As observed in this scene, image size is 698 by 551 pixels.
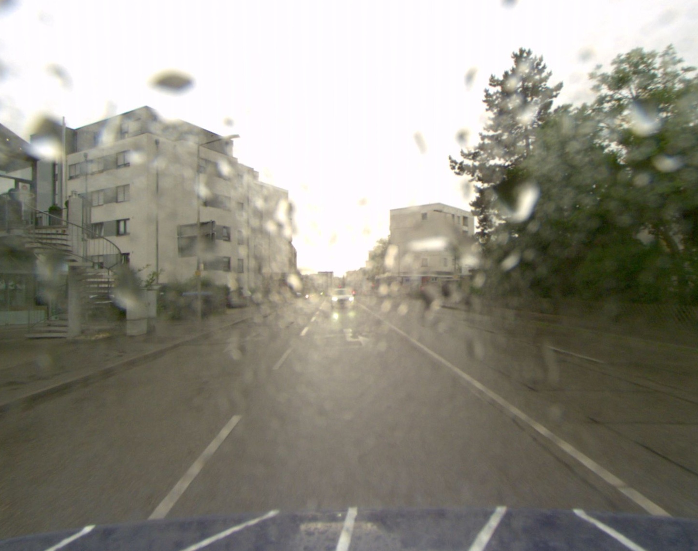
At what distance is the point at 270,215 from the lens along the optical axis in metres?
71.6

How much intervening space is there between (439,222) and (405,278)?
45.9 feet

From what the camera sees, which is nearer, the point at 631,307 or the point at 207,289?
the point at 631,307

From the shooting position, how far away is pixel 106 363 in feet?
32.3

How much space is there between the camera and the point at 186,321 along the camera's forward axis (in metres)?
21.1

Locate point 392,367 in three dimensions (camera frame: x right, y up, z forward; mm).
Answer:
(884, -1829, 8674)

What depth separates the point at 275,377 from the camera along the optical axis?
8235 mm

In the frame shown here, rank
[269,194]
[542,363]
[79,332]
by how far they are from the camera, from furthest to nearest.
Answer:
[269,194] > [79,332] > [542,363]

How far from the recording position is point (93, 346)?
12.6 meters

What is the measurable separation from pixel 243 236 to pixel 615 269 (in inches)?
1373

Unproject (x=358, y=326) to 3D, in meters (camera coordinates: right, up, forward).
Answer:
(0.41, -2.03, 17.26)

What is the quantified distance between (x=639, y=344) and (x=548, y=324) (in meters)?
5.58

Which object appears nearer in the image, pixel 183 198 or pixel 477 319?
pixel 477 319

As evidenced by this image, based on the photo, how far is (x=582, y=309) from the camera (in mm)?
19246

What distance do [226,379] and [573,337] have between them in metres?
11.3

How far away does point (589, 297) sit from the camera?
18.9 metres

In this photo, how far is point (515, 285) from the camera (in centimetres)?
2695

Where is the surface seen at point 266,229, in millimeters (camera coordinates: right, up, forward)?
(-13076, 7217, 70768)

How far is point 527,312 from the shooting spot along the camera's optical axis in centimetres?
2472

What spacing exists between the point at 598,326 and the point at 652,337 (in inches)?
138

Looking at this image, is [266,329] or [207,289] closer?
[266,329]

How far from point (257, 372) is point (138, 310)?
22.2 ft

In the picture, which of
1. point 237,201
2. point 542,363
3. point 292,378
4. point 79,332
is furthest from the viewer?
point 237,201
